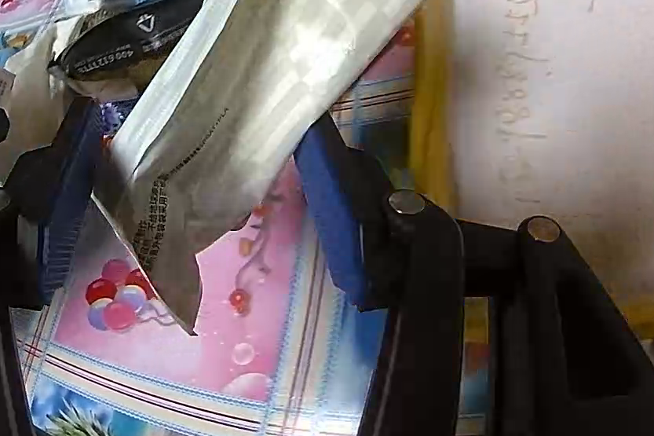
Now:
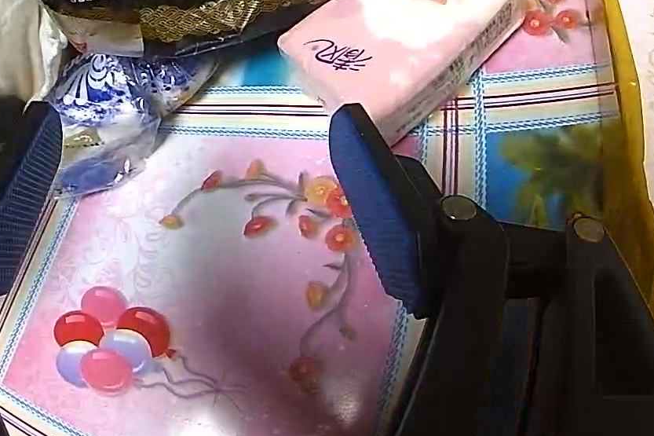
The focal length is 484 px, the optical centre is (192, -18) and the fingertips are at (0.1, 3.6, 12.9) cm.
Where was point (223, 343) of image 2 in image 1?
[185, 286]
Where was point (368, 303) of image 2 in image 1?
[279, 248]
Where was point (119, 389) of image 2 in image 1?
[128, 326]
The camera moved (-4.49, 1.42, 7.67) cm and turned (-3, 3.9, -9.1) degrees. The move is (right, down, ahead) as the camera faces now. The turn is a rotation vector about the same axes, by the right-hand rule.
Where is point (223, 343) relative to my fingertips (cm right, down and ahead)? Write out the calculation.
Match in image 1: (185, 286)
Lens distortion: too large to triangulate
Depth: about 11.7 cm
Right of the camera: about 0.9 cm
Down from the camera: about 11.0 cm
Offset = (right, down, depth) - fingertips = (0.9, 11.0, 11.7) - (0.1, 3.6, 12.9) = (0.8, 7.4, -1.2) cm
Between the fingers? no
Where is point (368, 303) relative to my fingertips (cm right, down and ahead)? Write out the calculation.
Match in image 1: (279, 248)
Lens distortion: too large to triangulate
Depth: about 10.9 cm
Right of the camera: about 5.0 cm
Down from the camera: about 9.2 cm
Offset = (right, down, depth) - fingertips = (5.0, 9.2, 10.9) - (0.1, 3.6, 12.9) = (4.9, 5.6, -2.0) cm
Between the fingers? no
